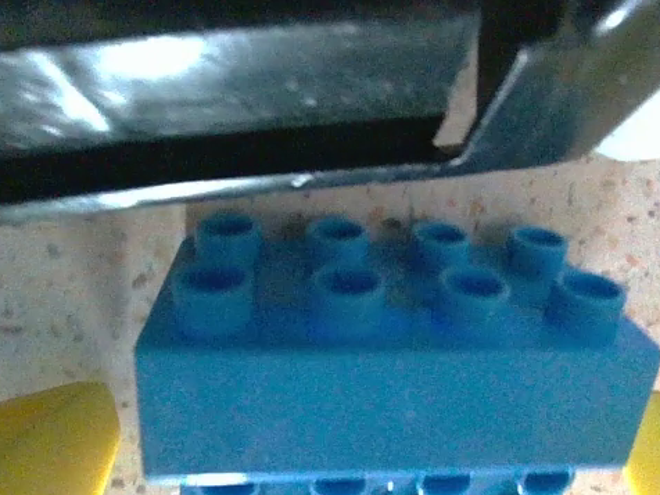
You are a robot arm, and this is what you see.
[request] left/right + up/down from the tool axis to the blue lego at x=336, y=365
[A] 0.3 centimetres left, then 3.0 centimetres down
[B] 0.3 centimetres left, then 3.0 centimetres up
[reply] B
